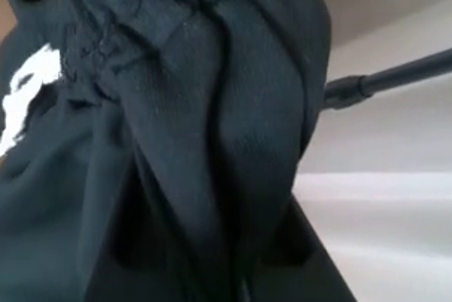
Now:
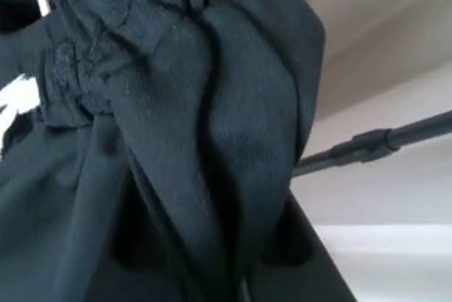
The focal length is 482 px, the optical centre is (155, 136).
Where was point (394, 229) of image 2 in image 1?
[362, 175]
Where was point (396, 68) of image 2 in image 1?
[371, 13]
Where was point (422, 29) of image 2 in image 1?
out of view
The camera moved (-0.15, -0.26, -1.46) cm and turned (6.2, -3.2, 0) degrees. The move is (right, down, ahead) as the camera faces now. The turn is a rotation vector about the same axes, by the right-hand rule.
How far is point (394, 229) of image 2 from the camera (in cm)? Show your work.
Same point in image 1: (362, 175)
Lens distortion: small
Corrected for the turn = (362, 175) rotated by (-6.2, 3.2, 0) degrees = (398, 230)
Parallax in x = 398 - 394 = 4 px, too small to triangulate
Estimated depth ≈ 85.5 cm
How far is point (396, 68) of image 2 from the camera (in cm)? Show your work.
Same point in image 1: (371, 13)
Lens distortion: small
Corrected for the turn = (371, 13) rotated by (-6.2, 3.2, 0) degrees = (399, 65)
Parallax in x = 399 - 396 = 3 px, too small to triangulate
Estimated depth ≈ 69.1 cm
